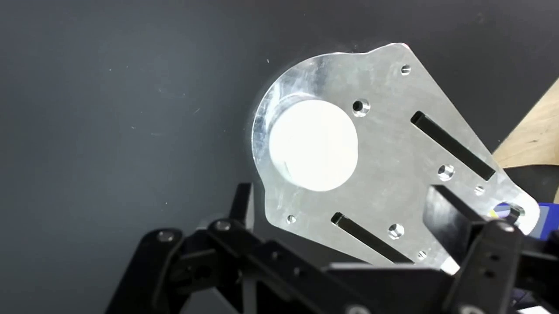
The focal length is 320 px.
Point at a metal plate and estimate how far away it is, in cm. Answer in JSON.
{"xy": [379, 197], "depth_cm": 29.3}
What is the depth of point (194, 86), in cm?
27.5
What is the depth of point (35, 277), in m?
0.313
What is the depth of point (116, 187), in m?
0.294
